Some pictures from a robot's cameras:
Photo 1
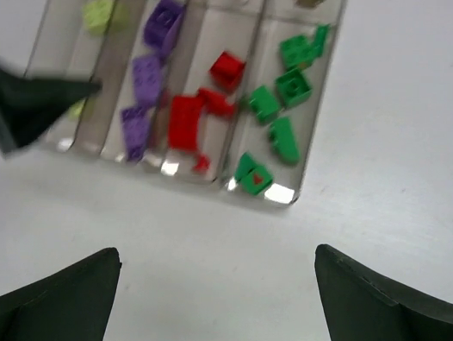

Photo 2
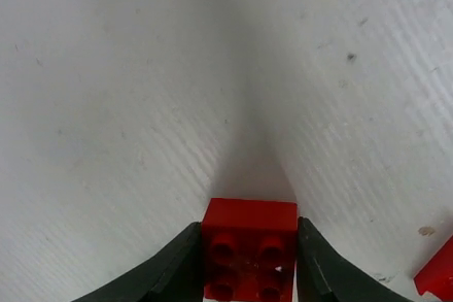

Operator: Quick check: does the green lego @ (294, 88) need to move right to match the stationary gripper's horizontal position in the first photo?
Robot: no
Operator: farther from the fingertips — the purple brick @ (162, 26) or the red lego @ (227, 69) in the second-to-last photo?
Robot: purple brick
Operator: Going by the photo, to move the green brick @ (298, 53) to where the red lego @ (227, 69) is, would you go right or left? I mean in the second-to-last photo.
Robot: left
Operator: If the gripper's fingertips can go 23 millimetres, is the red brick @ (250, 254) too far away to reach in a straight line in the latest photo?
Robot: no
